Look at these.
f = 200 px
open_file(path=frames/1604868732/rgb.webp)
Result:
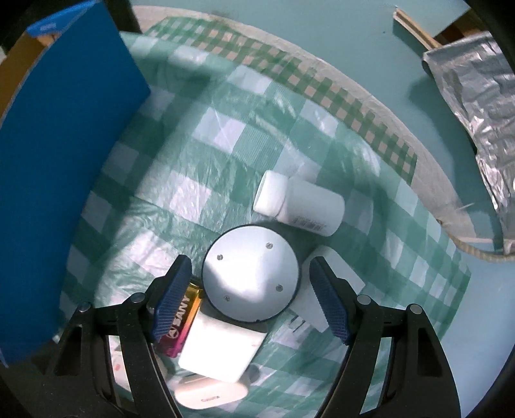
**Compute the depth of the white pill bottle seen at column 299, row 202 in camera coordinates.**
12.1 cm.

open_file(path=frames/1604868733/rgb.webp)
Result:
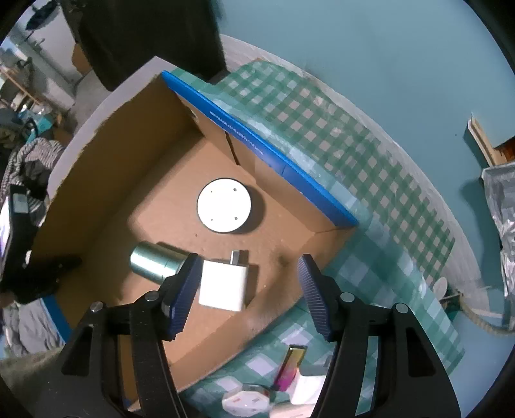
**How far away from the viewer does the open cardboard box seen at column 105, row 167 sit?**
18.1 cm.

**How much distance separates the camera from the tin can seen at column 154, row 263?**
18.9 cm.

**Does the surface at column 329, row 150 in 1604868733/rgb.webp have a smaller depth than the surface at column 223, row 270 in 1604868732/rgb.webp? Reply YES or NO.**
NO.

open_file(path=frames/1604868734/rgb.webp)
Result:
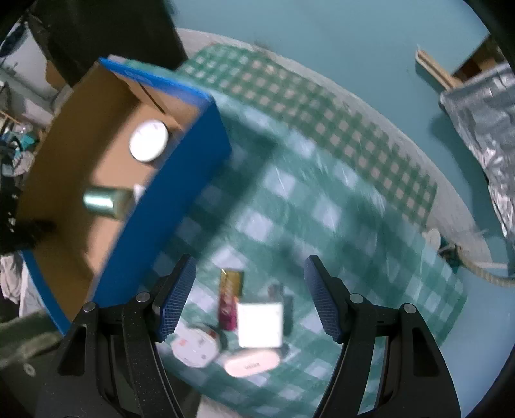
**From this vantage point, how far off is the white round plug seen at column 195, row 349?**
19.5 cm.

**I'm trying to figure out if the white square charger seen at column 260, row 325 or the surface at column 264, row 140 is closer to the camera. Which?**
The white square charger seen at column 260, row 325.

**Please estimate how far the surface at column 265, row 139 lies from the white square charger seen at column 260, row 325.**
22.4 cm.

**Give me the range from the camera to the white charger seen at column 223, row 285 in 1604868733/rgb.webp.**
18.7 cm.

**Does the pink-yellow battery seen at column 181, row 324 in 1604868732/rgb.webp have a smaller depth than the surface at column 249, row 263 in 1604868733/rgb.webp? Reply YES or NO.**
YES.

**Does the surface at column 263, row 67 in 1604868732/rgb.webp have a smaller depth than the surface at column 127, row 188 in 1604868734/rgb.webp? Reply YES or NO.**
NO.

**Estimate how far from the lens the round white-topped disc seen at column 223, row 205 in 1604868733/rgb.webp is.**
20.6 cm.

